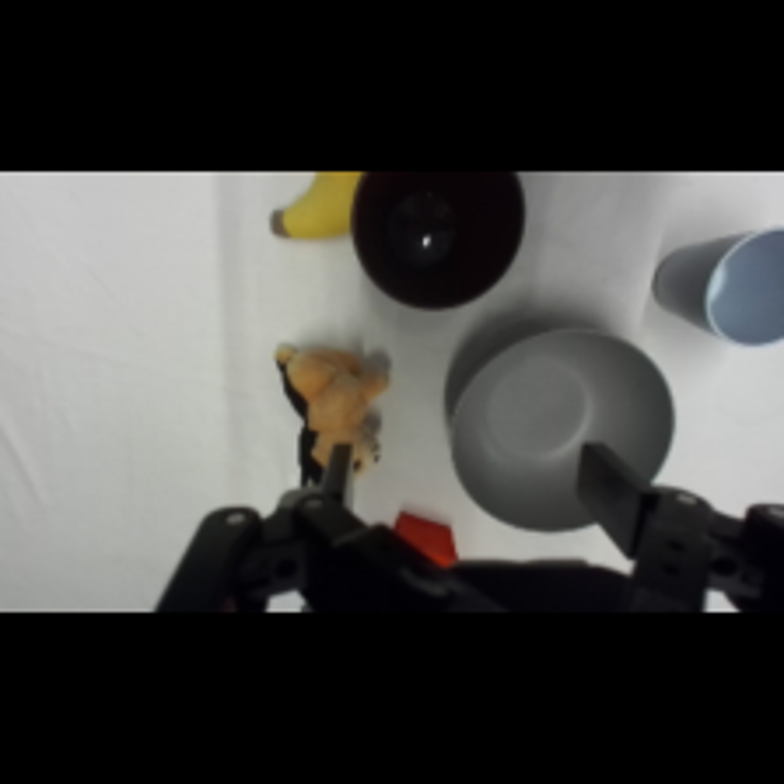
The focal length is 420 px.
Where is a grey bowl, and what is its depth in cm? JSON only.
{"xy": [558, 425], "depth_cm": 39.9}
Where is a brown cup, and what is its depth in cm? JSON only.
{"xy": [439, 236], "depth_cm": 35.1}
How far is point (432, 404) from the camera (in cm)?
40.2
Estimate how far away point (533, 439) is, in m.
0.403
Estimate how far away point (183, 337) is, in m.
0.387
